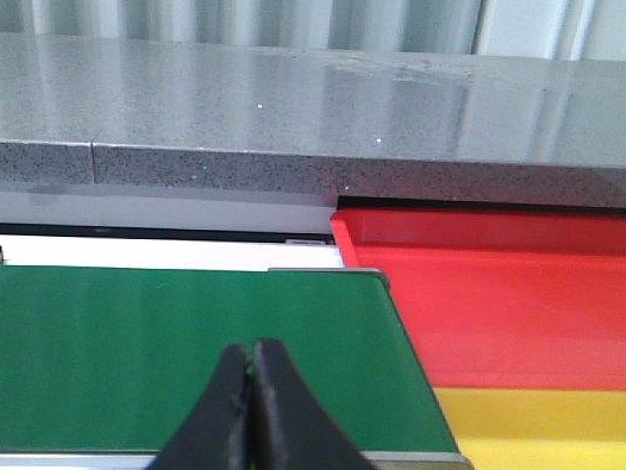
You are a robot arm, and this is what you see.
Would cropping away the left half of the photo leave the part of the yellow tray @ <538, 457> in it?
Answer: Yes.
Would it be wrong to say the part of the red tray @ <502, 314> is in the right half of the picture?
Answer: No.
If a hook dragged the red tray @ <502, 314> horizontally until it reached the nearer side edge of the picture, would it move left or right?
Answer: Right.
